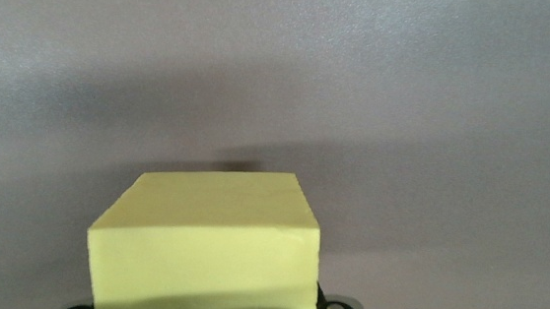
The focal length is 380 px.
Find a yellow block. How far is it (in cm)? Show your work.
Position in the image: (204, 258)
Edge pixels: (91, 269), (317, 269)
Size in pixels = 317 - 91 = 226 px
Physical size ~ 6.2 cm
Depth = focal length * physical size / size in pixels = 380 * 6.2 / 226 = 10.4 cm
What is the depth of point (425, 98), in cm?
19.1
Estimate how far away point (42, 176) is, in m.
0.204
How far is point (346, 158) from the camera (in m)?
0.198
